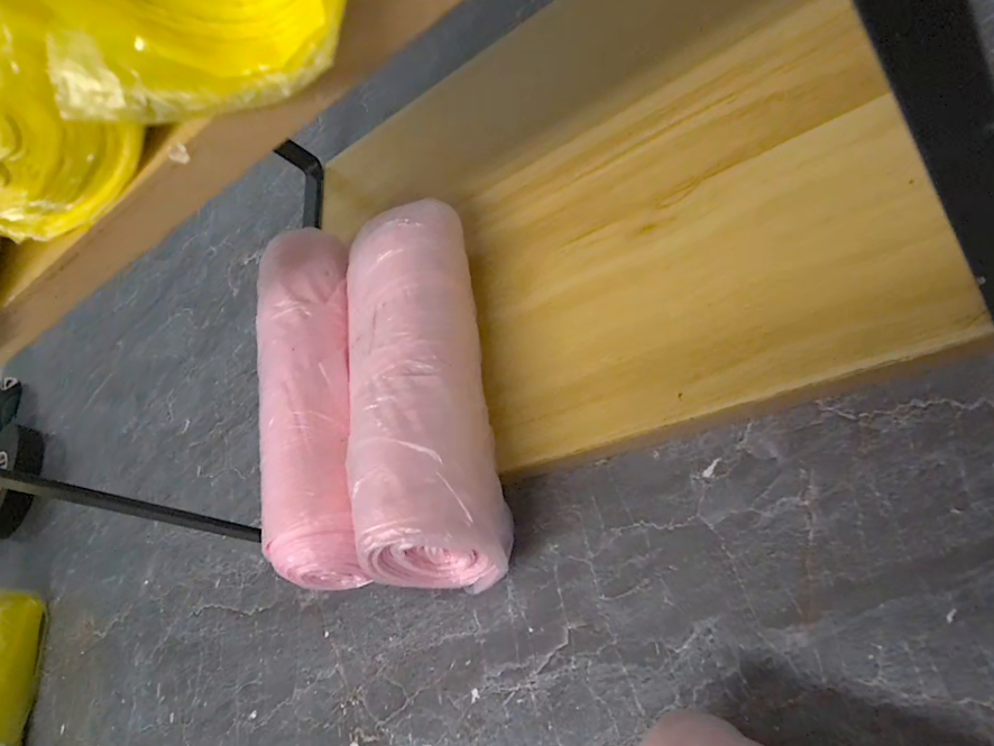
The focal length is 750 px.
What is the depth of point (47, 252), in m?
0.163
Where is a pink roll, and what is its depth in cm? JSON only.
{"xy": [434, 526], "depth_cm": 23.8}
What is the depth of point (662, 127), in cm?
28.0
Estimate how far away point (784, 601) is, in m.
0.215
